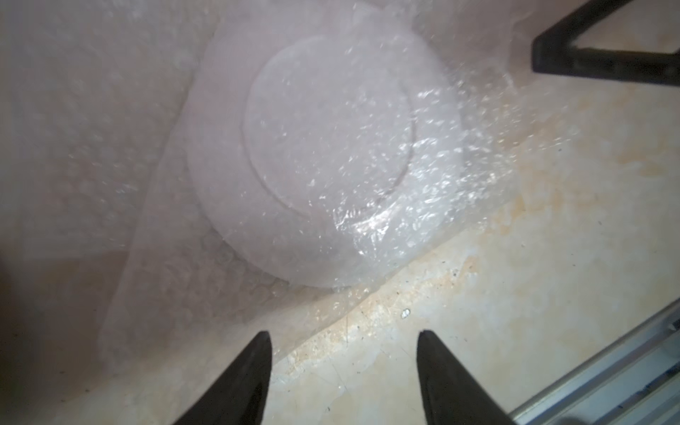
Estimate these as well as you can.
(1) Assess if the spot at (573, 197) is at a larger distance from the camera than the spot at (88, 349). Answer in JSON.
Solution: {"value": true}
(2) Is the gap between the camera and the spot at (492, 191) smaller than 8 cm? Answer in JSON.
Solution: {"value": false}
(3) How far back from the lens is the spot at (550, 379), in centimeters? Answer in JSON.
Solution: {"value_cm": 19.3}
(4) Please estimate how far the spot at (492, 191) lies from the spot at (217, 252). Report lengths in centimeters. Answer in JSON.
Solution: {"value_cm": 21.5}
(5) How far off is the spot at (391, 157) from whoever took this picture, in centimeters? Answer in JSON.
Solution: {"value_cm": 18.1}
(6) How far away does the spot at (291, 315) sit from the point where this was shot, in centimeters? Answer in JSON.
Solution: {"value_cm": 17.3}
(7) From the camera, how far is the spot at (217, 252), in centimeters? Answer in JSON.
Solution: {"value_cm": 17.0}
